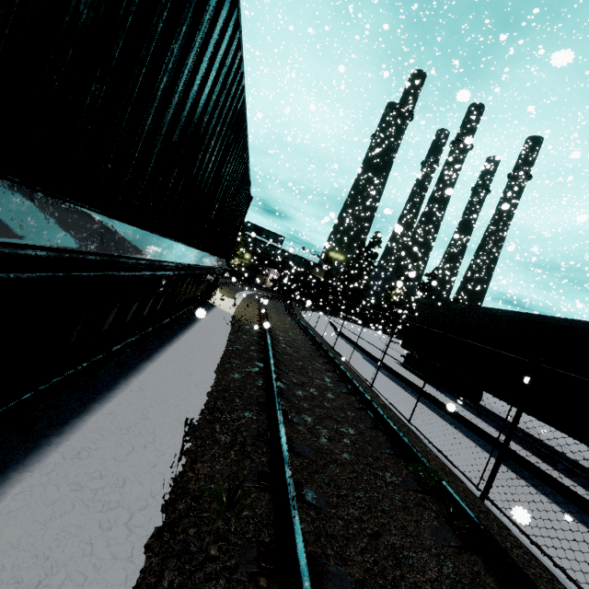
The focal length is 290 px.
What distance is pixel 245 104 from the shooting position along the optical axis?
4547 millimetres

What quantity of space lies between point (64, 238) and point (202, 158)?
2.60m

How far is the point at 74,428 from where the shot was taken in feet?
7.58

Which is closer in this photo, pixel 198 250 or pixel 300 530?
pixel 300 530

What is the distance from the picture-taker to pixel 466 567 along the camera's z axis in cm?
259

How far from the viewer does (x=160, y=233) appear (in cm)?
319

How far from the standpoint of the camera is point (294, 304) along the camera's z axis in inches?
1137

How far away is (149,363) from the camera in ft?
12.7

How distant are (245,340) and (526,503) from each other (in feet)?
21.7

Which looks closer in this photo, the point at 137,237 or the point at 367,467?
the point at 137,237

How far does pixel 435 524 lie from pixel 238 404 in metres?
2.54

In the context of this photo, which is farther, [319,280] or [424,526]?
[319,280]

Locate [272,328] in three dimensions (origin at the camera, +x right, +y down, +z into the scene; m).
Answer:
(-0.80, 1.25, 10.95)

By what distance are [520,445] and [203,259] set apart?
9.54 metres

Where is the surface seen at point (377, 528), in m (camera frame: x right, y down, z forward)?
(0.75, 2.10, 2.64)

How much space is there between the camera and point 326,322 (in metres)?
26.8

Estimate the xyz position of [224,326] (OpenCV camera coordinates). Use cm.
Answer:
(-199, 90, 833)

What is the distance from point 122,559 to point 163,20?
3.25 meters

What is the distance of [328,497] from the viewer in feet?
9.14

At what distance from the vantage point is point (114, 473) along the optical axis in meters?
2.11

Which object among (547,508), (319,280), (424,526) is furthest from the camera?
(319,280)

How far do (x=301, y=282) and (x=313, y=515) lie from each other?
3847cm

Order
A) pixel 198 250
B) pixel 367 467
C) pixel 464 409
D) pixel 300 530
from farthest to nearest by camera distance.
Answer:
pixel 464 409 → pixel 198 250 → pixel 367 467 → pixel 300 530
